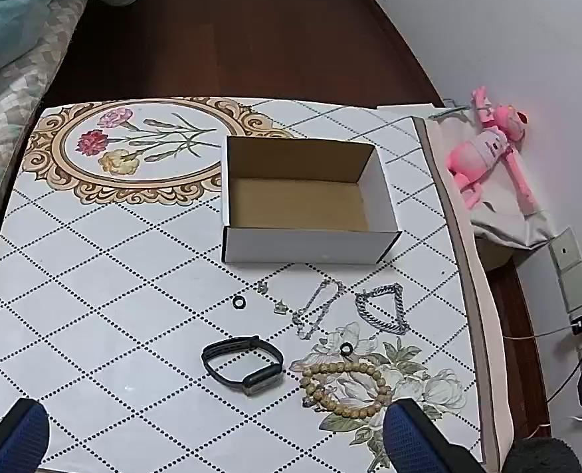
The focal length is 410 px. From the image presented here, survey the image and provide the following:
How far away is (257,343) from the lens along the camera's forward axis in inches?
14.80

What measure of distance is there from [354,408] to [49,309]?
32.5 cm

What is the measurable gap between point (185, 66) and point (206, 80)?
111mm

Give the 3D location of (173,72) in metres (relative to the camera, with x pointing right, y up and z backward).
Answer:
(-0.365, 0.556, -1.242)

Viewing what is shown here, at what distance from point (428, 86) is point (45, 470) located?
4.891 feet

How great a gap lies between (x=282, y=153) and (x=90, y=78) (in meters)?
1.05

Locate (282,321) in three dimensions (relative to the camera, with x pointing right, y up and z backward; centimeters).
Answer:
(-0.7, -8.6, -40.6)

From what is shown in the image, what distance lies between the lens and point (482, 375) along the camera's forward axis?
0.42m

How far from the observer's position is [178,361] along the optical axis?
0.36 metres

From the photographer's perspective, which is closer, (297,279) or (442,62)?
(297,279)

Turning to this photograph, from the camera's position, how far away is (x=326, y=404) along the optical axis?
365 millimetres

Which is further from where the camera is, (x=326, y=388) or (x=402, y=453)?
(x=326, y=388)

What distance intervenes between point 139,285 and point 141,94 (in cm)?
96.5

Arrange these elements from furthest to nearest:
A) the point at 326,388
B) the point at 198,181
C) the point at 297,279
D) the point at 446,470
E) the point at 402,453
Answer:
1. the point at 198,181
2. the point at 297,279
3. the point at 326,388
4. the point at 402,453
5. the point at 446,470

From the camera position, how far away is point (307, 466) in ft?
1.11

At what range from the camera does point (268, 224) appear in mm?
460

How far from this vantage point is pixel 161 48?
1.30 metres

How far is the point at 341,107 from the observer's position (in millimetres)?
592

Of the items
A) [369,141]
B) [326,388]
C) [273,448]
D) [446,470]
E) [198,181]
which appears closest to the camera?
[446,470]

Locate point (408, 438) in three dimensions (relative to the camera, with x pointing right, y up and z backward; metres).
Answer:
(0.033, -0.052, -0.096)

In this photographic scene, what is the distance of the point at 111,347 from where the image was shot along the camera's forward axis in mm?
357

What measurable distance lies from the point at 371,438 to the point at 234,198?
0.30 metres
